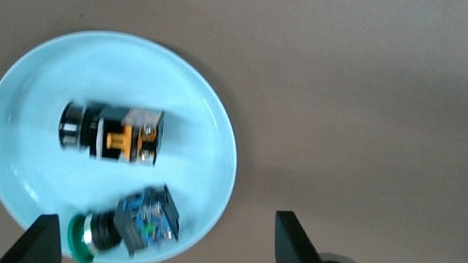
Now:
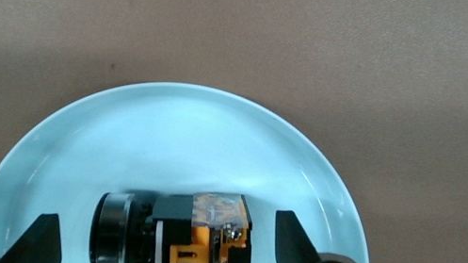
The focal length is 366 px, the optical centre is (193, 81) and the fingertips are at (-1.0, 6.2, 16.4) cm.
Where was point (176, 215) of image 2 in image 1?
[112, 118]
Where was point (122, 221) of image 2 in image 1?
[80, 118]
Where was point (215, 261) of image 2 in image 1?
[134, 147]
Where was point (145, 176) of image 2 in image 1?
[101, 92]
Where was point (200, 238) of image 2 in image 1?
[126, 133]
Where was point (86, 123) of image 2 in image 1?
[62, 53]
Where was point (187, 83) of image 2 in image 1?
[133, 33]
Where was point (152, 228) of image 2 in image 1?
[96, 123]
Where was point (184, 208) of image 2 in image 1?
[120, 115]
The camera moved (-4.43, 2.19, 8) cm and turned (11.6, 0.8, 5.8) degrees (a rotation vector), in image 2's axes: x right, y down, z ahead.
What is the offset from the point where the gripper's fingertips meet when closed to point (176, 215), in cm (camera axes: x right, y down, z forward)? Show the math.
In image 1: (112, 118)
Lens distortion: small
Corrected for the turn = (112, 118) rotated by (-11.6, -0.8, -5.8) degrees = (111, 204)
Disparity in x = 111 - 176 = -65 px
Pixels from centre = 111 - 193 = -82 px
Depth = (focal length · move right - pixels from centre · move ahead) / disparity = (366 · (-4.43) - (-82) · 8) / (-65) = (-1621.38 - (-656)) / (-65) = -965.38 / (-65) = 14.9 cm
Right of the camera = (x - centre x) · depth / focal length = (176 - 193) · 14.9 / 366 = -0.7 cm
Down from the camera = (y - centre y) · depth / focal length = (215 - 81) · 14.9 / 366 = 5.5 cm
Offset = (right, down, depth) - fingertips = (-0.7, 5.5, 14.9) - (-1.0, 6.2, 16.4) = (0.3, -0.7, -1.5) cm
Would the fingertips close on that exact spot? yes
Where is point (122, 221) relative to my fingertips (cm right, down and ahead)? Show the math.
In image 1: (80, 118)
Lens distortion: small
Corrected for the turn = (80, 118) rotated by (-11.6, -0.8, -5.8) degrees = (77, 208)
Disparity in x = 77 - 122 = -45 px
Pixels from centre = 77 - 193 = -116 px
Depth = (focal length · move right - pixels from centre · move ahead) / disparity = (366 · (-4.43) - (-116) · 8) / (-45) = (-1621.38 - (-928)) / (-45) = -693.38 / (-45) = 15.4 cm
Right of the camera = (x - centre x) · depth / focal length = (122 - 193) · 15.4 / 366 = -3.0 cm
Down from the camera = (y - centre y) · depth / focal length = (221 - 81) · 15.4 / 366 = 5.9 cm
Offset = (right, down, depth) - fingertips = (-3.0, 5.9, 15.4) - (-1.0, 6.2, 16.4) = (-2.0, -0.3, -1.0) cm
Would the fingertips close on that exact spot? yes
